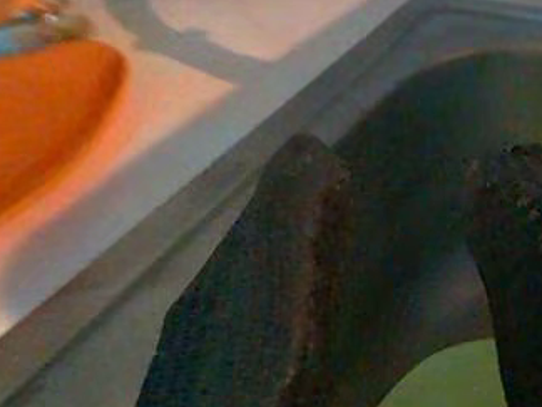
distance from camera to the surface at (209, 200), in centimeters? ~26.0 centimeters
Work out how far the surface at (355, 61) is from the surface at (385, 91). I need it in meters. ~0.034 meters
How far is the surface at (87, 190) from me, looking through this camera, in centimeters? ~27.5 centimeters
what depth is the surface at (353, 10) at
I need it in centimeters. ~42.3 centimeters
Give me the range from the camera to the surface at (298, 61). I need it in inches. ~14.5 inches
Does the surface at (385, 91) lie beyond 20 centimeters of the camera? yes
